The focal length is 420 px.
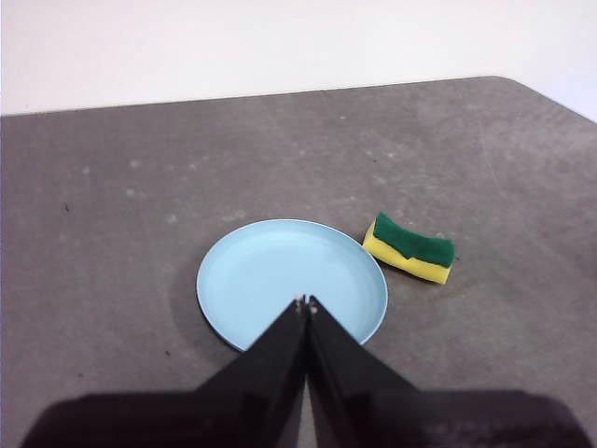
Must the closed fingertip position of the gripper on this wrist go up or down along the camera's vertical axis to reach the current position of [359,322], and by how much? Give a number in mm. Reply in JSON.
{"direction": "down", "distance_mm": 73}

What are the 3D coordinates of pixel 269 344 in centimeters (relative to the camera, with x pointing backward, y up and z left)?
(-9.7, -2.8, 0.8)

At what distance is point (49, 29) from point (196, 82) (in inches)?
9.38

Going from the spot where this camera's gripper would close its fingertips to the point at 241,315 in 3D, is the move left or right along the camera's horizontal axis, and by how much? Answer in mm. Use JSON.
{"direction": "left", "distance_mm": 65}

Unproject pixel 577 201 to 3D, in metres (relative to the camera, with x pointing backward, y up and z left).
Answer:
(-0.679, 0.038, -0.434)

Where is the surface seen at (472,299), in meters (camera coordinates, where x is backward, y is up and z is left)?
(-0.489, -0.086, -0.192)

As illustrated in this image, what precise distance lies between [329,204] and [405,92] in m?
0.483

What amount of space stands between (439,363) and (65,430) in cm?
41.5

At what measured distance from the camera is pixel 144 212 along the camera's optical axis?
1.788 ft

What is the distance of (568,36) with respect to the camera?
1104mm

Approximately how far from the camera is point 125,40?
2.296 feet

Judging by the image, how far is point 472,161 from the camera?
2.443 feet

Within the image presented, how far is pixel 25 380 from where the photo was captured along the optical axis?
0.358m

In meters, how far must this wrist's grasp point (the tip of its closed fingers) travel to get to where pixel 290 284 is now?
0.341

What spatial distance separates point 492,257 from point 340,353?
20.31 inches

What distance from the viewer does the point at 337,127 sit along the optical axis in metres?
0.790

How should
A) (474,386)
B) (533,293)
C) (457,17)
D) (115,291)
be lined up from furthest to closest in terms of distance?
(457,17), (533,293), (115,291), (474,386)

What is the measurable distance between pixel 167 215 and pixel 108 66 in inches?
13.35

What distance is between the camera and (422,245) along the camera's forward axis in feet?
1.596

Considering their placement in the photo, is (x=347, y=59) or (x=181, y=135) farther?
(x=347, y=59)

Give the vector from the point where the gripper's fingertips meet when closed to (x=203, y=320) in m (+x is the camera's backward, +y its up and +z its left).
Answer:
(-0.292, -0.069, 0.102)

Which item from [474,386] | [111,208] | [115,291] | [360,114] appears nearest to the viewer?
[474,386]

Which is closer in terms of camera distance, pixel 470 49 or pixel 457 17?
pixel 457 17

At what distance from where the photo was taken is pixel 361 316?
1.438 feet

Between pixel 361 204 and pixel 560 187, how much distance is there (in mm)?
357

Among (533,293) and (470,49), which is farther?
(470,49)

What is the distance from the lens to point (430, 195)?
0.647m
